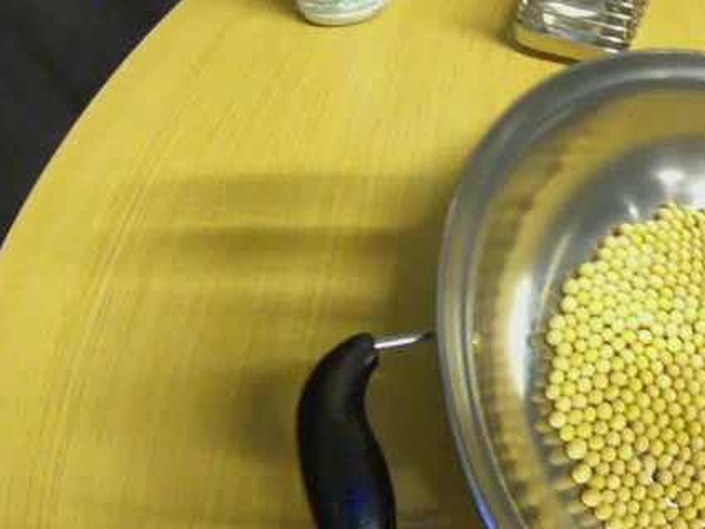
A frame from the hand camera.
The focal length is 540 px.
can see the tabletop:
yes
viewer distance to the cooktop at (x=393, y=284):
no cooktop in this image
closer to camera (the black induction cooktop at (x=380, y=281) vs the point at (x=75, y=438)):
not visible
